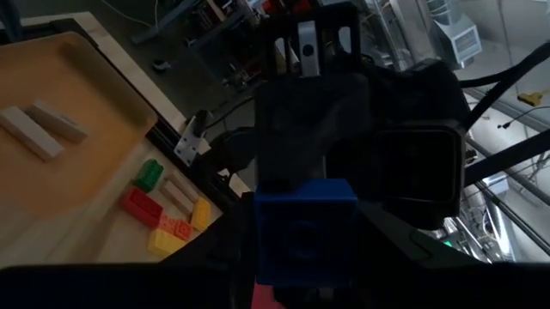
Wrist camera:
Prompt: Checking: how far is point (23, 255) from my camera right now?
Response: 29.8 centimetres

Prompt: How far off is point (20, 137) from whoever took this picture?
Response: 34.8 centimetres

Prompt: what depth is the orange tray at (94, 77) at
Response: 49.3 centimetres

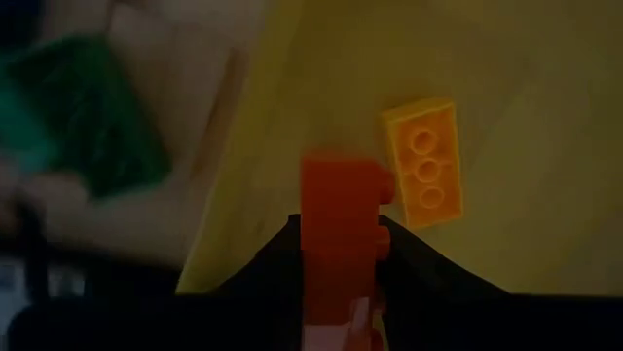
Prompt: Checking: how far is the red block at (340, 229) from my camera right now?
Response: 8.0 centimetres

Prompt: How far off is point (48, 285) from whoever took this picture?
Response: 18.0 centimetres

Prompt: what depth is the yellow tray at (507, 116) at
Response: 17.5 centimetres

